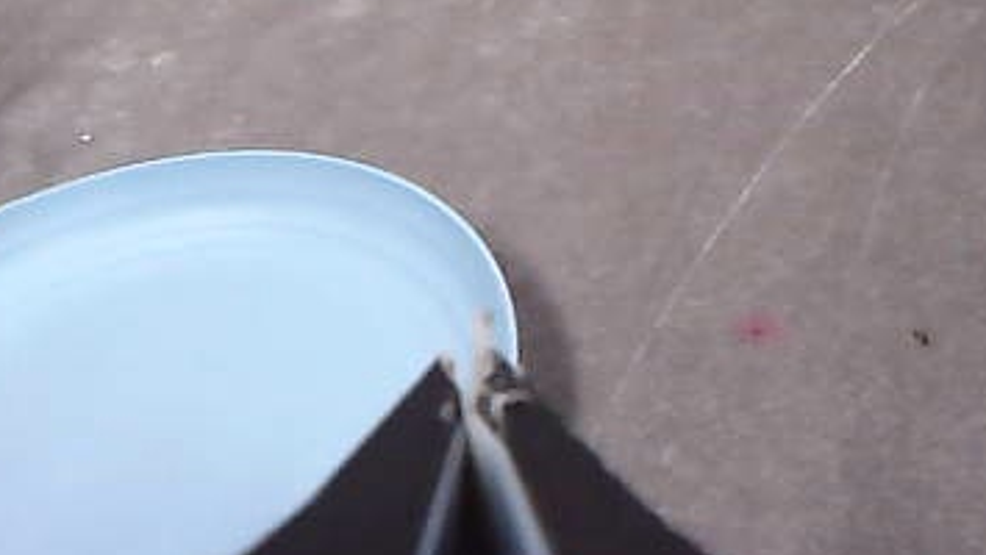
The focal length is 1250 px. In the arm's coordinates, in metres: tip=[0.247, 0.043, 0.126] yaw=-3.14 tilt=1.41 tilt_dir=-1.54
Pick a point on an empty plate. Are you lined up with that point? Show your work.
Empty plate: at (62, 398)
Going straight down, the gripper lands: below the image
Gap right in the image ≈ -0.121 m
Gap up in the image ≈ 0.140 m
Image right, in the arm's axes = (cos(yaw), sin(yaw)) = (cos(-3.14), sin(-3.14)) = (-1.000, -0.002)
Image up, in the arm's axes = (-sin(yaw), cos(yaw)) = (0.002, -1.000)
Move = gap right × image right + gap up × image up = -0.121 × (-1.000, -0.002) + 0.140 × (0.002, -1.000) = (0.121, -0.140) m
Target = tip + move = (0.247, 0.043) + (0.121, -0.140) = (0.368, -0.097) m
Length of the move = √(0.121² + (-0.140)²) = 0.185 m
Lined up (within 0.02 m)? 0.185 ≥ 0.02, so no
